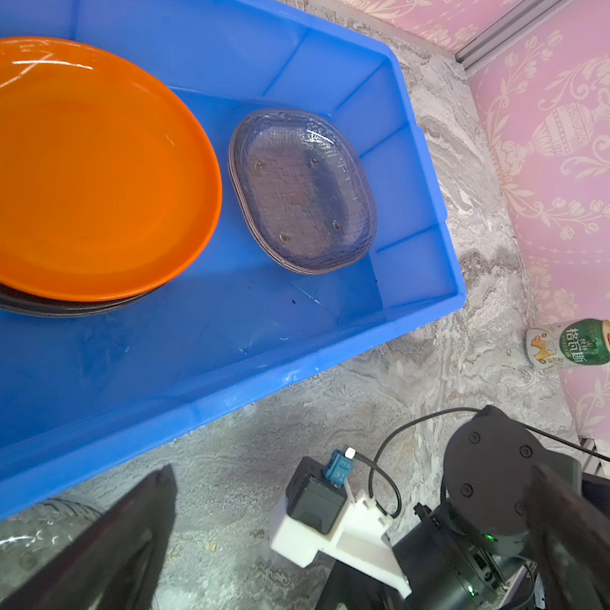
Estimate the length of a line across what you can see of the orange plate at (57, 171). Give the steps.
Actual size ≈ 14.5 cm
Edges: (17, 289), (99, 49)
Size in pixels = √((99 − 17)² + (289 − 49)²) = 254 px
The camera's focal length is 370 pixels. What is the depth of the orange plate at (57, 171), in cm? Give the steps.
Depth = focal length × actual size / size in pixels = 370 × 14.5 / 254 = 21.1 cm
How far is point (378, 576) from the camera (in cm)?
23.0
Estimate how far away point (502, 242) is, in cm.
63.6
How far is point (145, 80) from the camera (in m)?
0.24
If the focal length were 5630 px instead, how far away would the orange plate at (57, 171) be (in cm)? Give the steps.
Depth = focal length × actual size / size in pixels = 5630 × 14.5 / 254 = 321.4 cm
